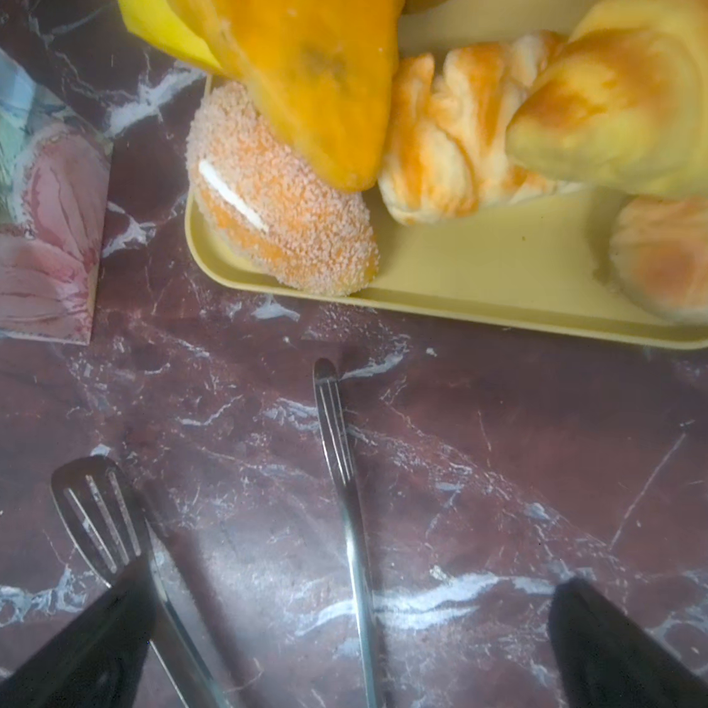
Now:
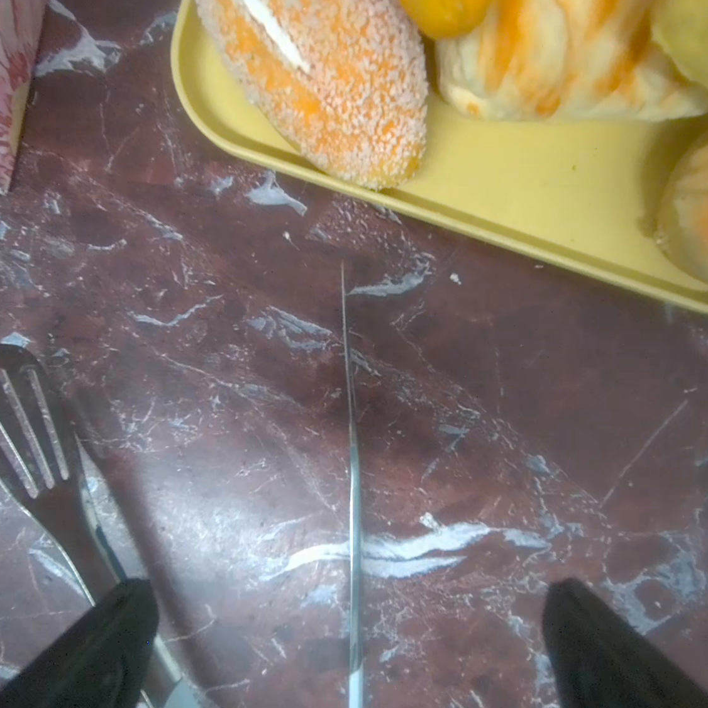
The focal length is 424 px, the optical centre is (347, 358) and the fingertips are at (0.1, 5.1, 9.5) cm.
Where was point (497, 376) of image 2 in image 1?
[483, 433]
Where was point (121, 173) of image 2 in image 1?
[162, 314]
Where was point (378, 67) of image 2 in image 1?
[318, 217]
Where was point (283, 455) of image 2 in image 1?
[303, 522]
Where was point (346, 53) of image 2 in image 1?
[291, 213]
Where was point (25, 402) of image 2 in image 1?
[107, 498]
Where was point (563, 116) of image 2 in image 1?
[489, 208]
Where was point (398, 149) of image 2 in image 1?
[352, 265]
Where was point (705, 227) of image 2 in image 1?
[640, 277]
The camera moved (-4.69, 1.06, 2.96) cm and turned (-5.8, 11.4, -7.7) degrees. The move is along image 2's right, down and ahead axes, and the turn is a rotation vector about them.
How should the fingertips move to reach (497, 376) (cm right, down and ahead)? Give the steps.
In image 1: (483, 433)
Lens distortion: small
Corrected for the turn = (483, 433) rotated by (5.8, -11.4, 7.7) degrees = (386, 398)
Parallax in x = 386 - 497 = -111 px
Pixels from centre = 386 - 347 = 39 px
Depth = (focal length * move right - pixels from centre * move ahead) / parallax = (424 * (-4.69) - 39 * 2.96) / (-111) = (-1988.56 - 115.44) / (-111) = -2104 / (-111) = 19.0 cm
Right of the camera = (x - centre x) * depth / focal length = (497 - 347) * 19.0 / 424 = 6.7 cm
Down from the camera = (y - centre y) * depth / focal length = (376 - 358) * 19.0 / 424 = 0.8 cm
Offset = (right, down, depth) - fingertips = (6.7, 0.8, 19.0) - (0.1, 5.1, 9.5) = (6.6, -4.3, 9.5) cm
Is that point where the fingertips would close? no
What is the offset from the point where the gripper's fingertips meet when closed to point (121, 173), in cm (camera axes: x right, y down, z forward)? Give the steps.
In image 1: (162, 314)
Lens distortion: small
Corrected for the turn = (162, 314) rotated by (5.8, -11.4, 7.7) degrees = (58, 228)
Parallax in x = 58 - 121 = -63 px
Pixels from centre = 58 - 347 = -289 px
Depth = (focal length * move right - pixels from centre * move ahead) / parallax = (424 * (-4.69) - (-289) * 2.96) / (-63) = (-1988.56 - (-855.44)) / (-63) = -1133.12 / (-63) = 18.0 cm
Right of the camera ~ -9.6 cm
Down from the camera ~ -7.4 cm
Offset = (right, down, depth) - fingertips = (-9.6, -7.4, 18.0) - (0.1, 5.1, 9.5) = (-9.7, -12.5, 8.5) cm
Is that point where the fingertips would close? no
